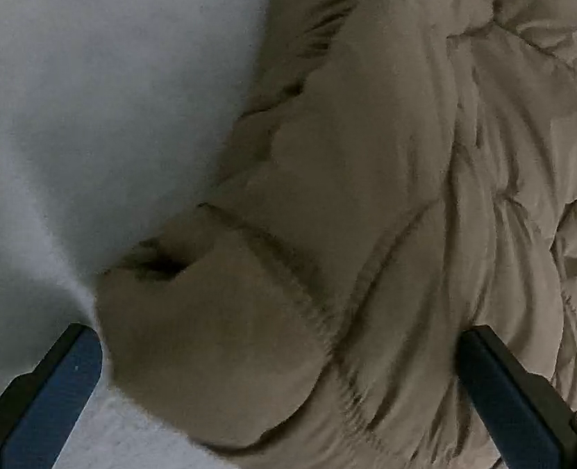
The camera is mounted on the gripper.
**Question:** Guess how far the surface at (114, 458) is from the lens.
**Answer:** Around 0.108 metres.

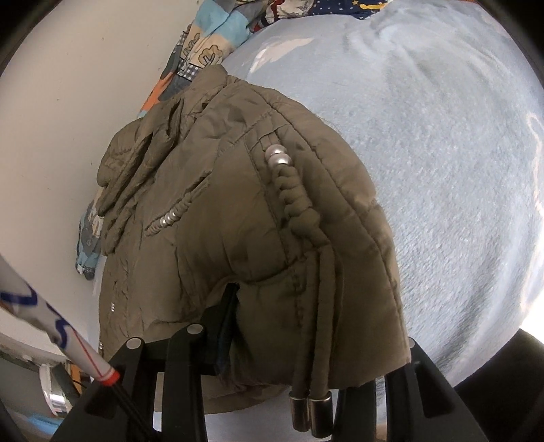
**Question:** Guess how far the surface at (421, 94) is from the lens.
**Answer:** Around 0.085 metres.

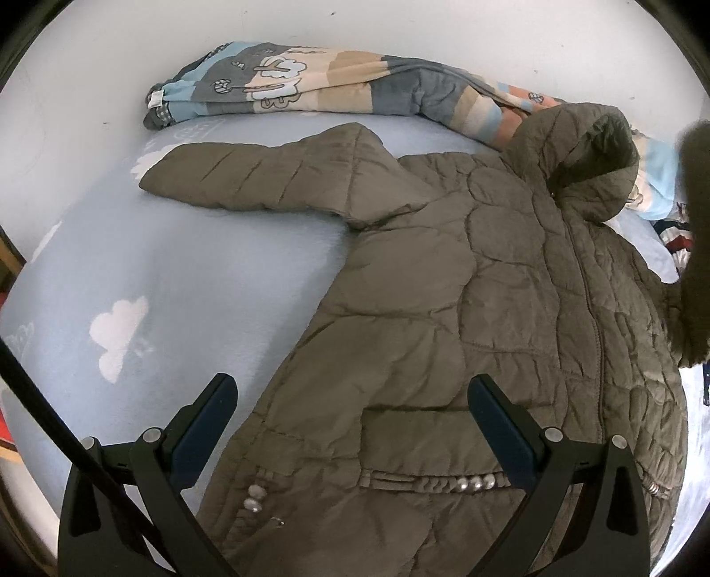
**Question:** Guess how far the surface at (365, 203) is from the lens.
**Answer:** Around 0.239 metres.

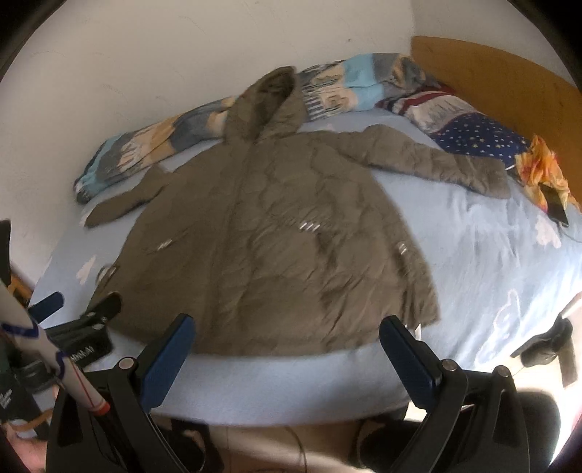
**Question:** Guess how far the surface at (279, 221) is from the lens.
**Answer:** Around 0.323 metres.

